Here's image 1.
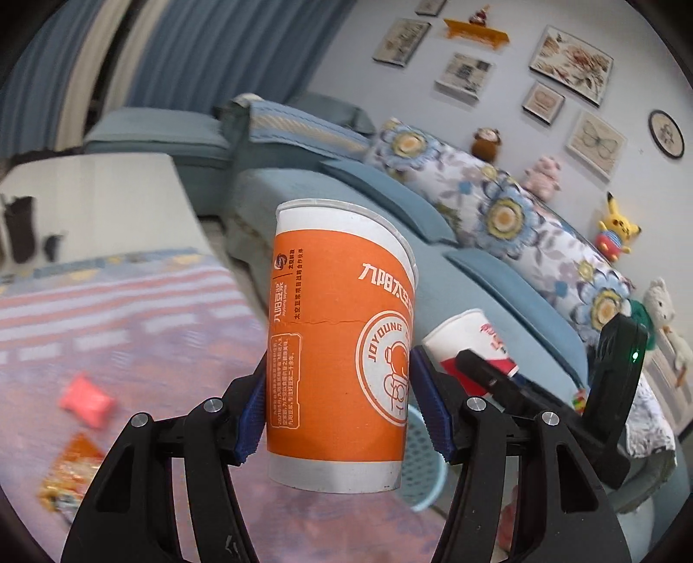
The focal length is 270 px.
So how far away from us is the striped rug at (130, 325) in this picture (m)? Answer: 0.246
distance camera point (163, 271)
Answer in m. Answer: 0.341
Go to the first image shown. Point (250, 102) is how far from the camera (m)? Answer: 0.849
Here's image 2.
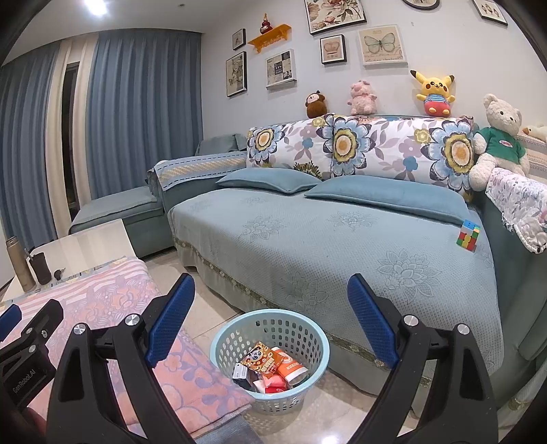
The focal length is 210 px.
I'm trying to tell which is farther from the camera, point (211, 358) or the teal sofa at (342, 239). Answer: teal sofa at (342, 239)
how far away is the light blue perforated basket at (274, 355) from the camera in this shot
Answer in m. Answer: 0.483
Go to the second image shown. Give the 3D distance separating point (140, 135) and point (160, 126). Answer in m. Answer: 0.275
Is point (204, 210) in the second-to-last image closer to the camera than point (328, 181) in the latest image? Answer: nope
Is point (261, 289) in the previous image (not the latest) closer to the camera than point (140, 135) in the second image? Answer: yep
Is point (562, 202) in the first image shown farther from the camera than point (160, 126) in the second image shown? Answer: nope
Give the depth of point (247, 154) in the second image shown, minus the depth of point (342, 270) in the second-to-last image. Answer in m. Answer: 1.372
